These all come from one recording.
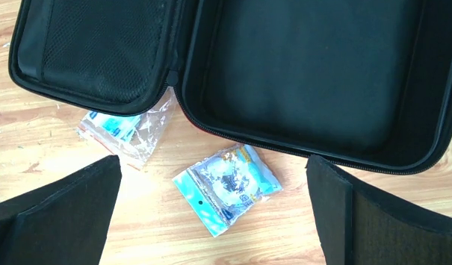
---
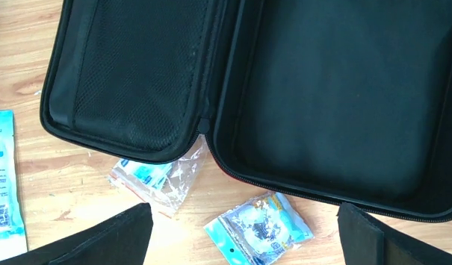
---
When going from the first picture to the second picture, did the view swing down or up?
up
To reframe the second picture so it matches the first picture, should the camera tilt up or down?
down
